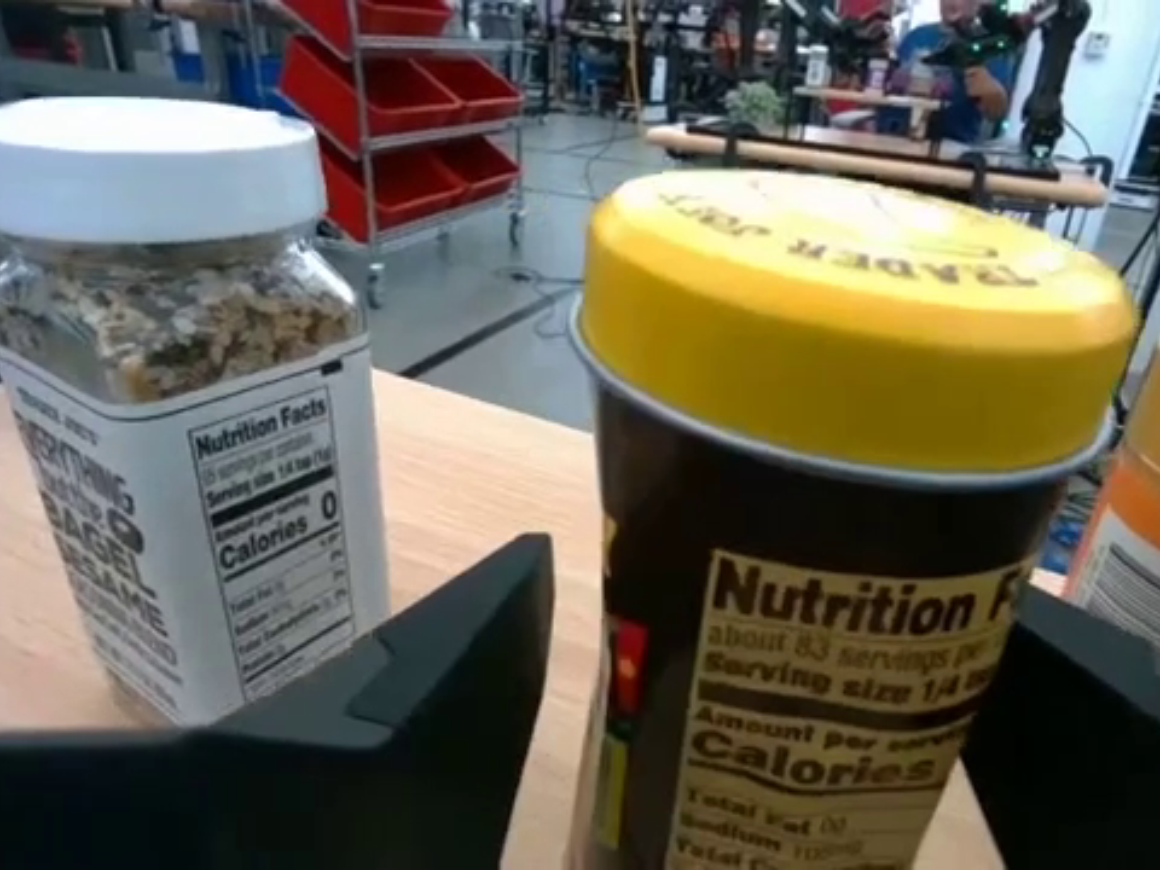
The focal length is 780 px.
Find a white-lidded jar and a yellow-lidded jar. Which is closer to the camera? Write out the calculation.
White-lidded jar: pixel (165, 385), depth ≈ 11.0 cm
Yellow-lidded jar: pixel (842, 484), depth ≈ 5.9 cm
Comparison: 5.9 < 11.0
Closer to the camera: yellow-lidded jar
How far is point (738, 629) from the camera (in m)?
0.07
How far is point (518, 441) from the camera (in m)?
0.26
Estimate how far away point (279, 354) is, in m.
0.12
